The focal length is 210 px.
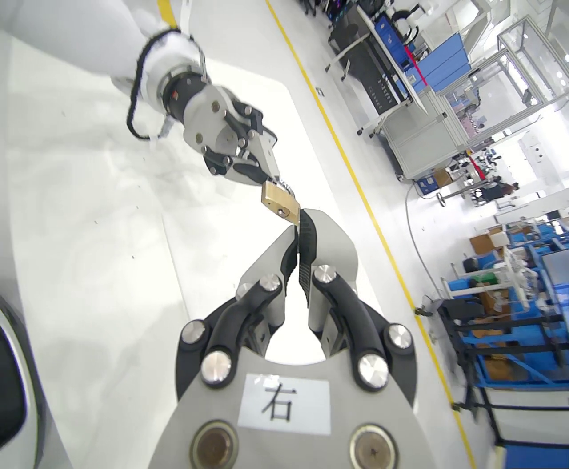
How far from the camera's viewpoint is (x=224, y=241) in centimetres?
36.1

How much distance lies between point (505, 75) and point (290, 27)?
244.3 centimetres

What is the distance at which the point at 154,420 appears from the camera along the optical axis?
0.750 feet

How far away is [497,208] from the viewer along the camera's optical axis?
465.6 cm

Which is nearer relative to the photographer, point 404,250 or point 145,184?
point 145,184

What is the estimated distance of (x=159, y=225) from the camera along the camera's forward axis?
1.029 ft

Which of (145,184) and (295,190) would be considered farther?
(295,190)

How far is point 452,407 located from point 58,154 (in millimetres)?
2796

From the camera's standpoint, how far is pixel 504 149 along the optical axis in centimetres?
429.0

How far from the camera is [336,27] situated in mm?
2917

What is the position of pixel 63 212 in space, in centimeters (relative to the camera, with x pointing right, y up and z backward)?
(-28.7, 1.1, -25.4)

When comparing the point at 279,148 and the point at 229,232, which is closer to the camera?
the point at 229,232

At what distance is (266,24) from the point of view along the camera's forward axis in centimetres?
219.4

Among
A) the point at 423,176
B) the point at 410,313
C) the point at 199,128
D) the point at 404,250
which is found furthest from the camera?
the point at 423,176

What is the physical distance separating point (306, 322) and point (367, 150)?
95.94 inches

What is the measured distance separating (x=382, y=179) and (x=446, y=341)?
1770mm

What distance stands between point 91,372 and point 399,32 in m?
3.756

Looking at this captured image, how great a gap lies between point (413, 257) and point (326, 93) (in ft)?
6.621

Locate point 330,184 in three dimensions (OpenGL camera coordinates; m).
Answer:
(0.393, 0.313, -1.771)

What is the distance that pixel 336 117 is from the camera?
226.6cm

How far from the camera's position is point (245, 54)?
1.767 m

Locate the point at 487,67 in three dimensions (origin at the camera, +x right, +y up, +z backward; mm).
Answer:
(2133, 1614, -1985)

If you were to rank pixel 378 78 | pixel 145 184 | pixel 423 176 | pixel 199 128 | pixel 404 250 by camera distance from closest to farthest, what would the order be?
pixel 199 128, pixel 145 184, pixel 404 250, pixel 378 78, pixel 423 176
